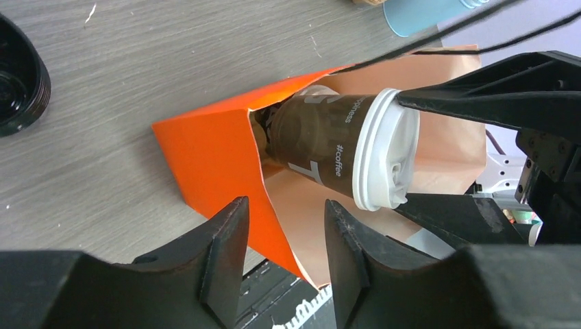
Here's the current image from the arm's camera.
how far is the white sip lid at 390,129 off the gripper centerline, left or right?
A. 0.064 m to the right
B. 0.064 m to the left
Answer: A
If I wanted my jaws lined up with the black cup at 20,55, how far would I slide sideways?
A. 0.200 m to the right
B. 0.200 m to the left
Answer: B
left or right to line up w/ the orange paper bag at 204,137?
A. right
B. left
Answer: B
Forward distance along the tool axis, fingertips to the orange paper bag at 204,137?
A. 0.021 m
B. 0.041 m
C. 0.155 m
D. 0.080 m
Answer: D
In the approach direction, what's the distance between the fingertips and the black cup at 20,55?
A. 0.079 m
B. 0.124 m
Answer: B
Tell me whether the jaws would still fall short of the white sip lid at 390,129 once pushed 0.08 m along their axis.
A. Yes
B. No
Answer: B
